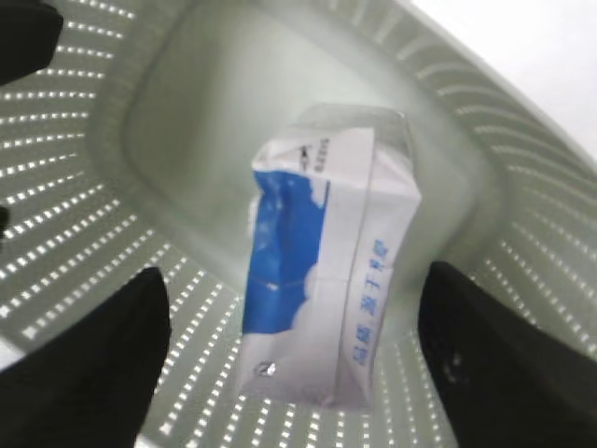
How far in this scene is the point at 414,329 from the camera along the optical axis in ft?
0.854

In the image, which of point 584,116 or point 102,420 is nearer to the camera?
point 102,420

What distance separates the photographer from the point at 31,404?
65 millimetres

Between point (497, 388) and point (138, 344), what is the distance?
73 millimetres

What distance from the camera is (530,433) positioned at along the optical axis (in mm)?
70

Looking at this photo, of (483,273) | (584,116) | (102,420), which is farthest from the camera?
(483,273)

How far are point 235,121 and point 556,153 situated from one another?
6.56 inches

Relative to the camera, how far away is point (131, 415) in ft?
0.321

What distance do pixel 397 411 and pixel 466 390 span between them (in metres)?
0.195

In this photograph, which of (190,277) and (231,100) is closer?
(231,100)

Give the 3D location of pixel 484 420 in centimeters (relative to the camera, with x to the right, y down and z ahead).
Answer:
(3.5, 4.0, 8.7)

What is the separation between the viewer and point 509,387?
3.01 inches

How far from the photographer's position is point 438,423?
26.3 cm

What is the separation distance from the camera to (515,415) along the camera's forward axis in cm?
7.5

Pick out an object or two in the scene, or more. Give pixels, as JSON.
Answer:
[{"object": "milk", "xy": [322, 271]}]

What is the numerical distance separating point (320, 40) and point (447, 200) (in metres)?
0.107

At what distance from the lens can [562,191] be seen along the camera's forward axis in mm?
228

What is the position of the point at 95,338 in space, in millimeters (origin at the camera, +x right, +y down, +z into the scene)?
(-38, 24, 85)
